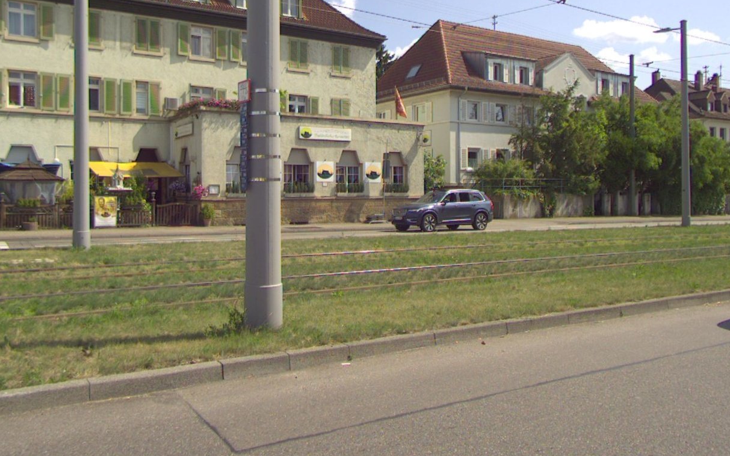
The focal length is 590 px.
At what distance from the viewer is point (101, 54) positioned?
26.4 metres

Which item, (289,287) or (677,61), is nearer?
(289,287)

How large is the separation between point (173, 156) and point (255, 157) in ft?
78.5

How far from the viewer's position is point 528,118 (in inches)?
1594

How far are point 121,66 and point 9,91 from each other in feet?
16.6

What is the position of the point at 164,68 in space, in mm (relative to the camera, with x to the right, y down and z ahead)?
(-9981, -7640, 28252)

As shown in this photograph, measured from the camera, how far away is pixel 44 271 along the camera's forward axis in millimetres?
9682

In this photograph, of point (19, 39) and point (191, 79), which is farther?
point (191, 79)

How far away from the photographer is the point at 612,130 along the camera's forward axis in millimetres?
41955

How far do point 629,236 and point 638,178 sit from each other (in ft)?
90.7

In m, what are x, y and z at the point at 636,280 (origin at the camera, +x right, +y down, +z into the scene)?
(3.93, 0.72, 9.23)

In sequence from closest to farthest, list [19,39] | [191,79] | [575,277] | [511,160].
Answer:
1. [575,277]
2. [19,39]
3. [191,79]
4. [511,160]

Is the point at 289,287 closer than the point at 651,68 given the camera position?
Yes

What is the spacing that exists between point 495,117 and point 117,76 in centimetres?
2612

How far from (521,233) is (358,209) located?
1231 cm

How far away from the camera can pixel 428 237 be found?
17.3 m

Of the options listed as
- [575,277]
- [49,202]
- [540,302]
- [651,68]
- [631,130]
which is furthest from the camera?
[651,68]

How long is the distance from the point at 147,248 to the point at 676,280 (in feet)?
32.3

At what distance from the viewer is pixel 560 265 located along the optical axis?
11304 millimetres

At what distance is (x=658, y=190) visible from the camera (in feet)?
150

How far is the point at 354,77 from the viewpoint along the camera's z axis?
35070 mm

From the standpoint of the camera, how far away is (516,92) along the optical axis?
4066 centimetres

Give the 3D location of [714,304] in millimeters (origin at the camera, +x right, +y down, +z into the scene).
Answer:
(4570, 942, 8452)
